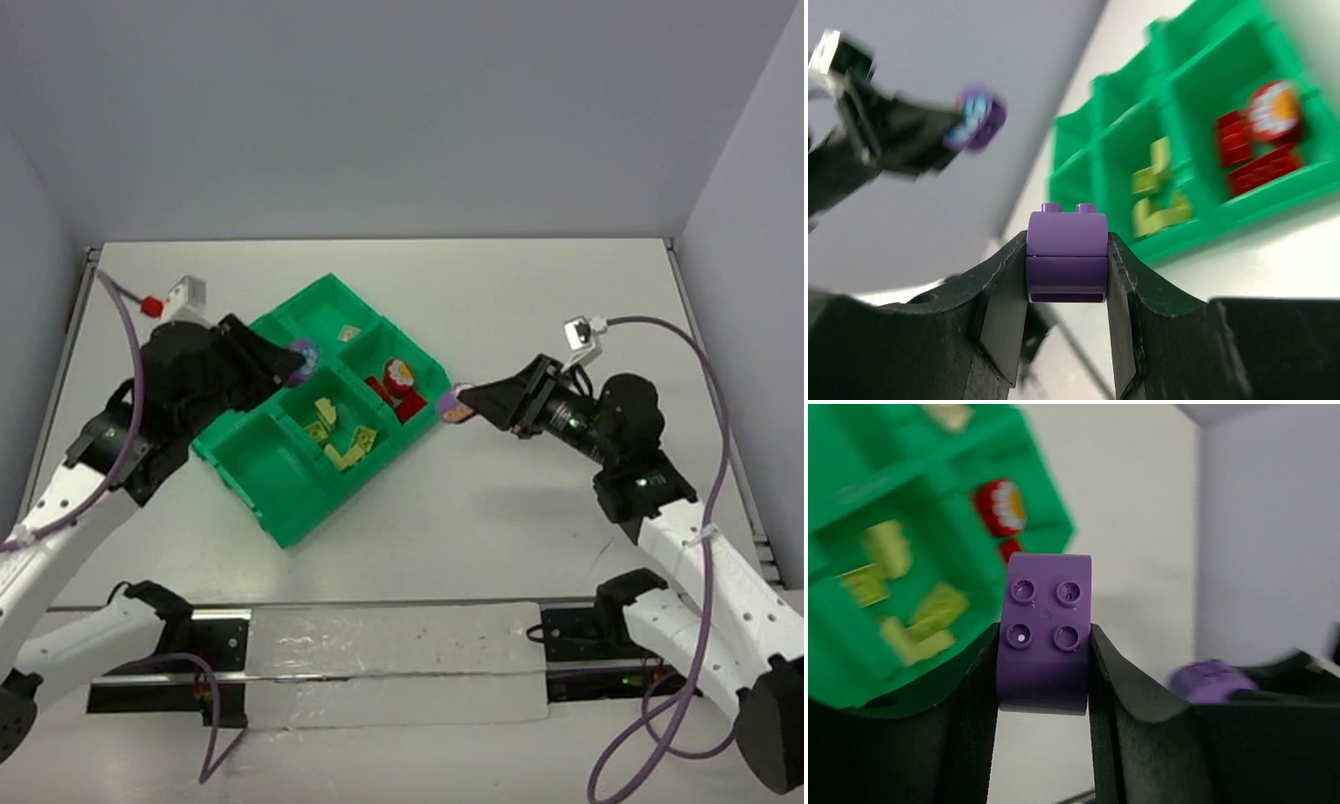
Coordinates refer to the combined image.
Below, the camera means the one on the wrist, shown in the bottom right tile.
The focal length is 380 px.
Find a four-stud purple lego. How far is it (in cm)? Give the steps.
Pixel: (1043, 603)
Opposite edges: (1040, 712), (1048, 554)
Span in pixels = √((1048 − 1040)² + (712 − 554)²) = 158 px
Real span ≈ 5.6 cm
Depth = focal length × real span / span in pixels = 380 × 5.6 / 158 = 13.5 cm
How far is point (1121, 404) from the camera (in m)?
0.610
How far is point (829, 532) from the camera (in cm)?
30.9
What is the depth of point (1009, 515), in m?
0.411
